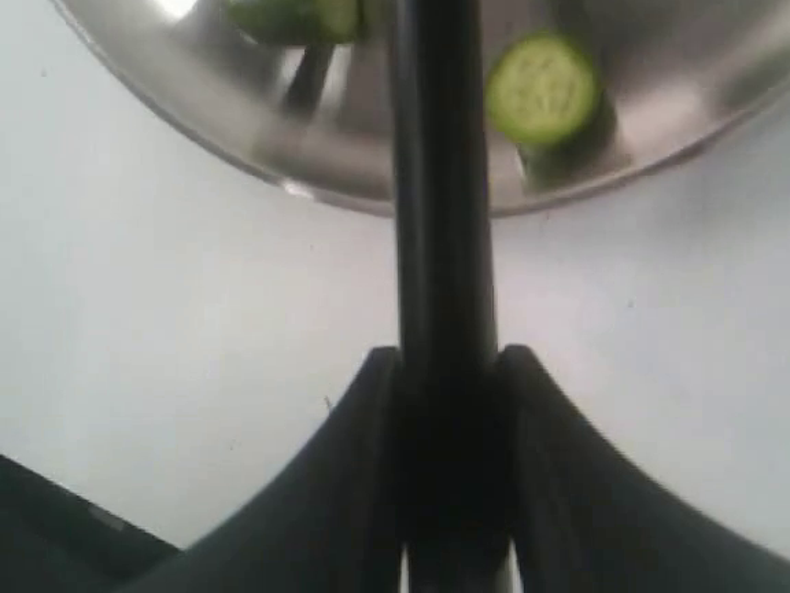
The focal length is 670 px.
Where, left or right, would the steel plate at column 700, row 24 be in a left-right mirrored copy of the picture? left
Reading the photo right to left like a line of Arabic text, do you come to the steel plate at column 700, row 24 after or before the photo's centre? before
